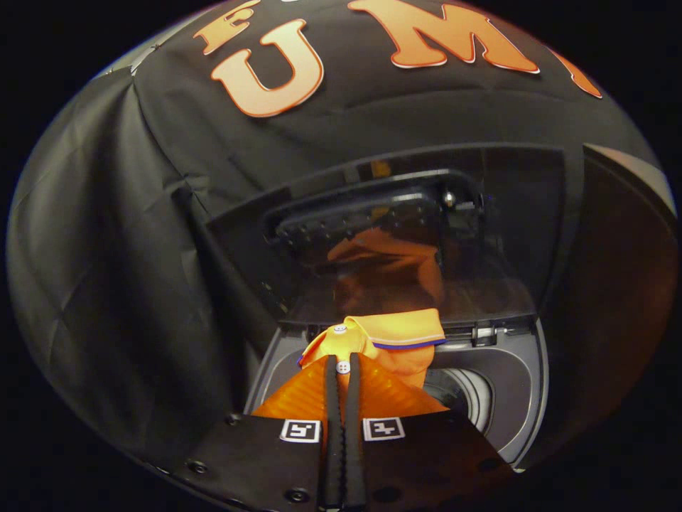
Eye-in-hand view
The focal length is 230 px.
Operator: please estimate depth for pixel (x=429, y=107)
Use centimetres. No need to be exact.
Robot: 37 centimetres
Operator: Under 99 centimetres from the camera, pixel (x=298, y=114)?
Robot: Yep
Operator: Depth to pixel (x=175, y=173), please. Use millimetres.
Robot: 580 millimetres
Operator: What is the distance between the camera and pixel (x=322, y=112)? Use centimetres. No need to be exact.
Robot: 44 centimetres
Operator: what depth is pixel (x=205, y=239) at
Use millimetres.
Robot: 689 millimetres
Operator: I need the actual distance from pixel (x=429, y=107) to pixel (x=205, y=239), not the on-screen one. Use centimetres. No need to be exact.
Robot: 80 centimetres
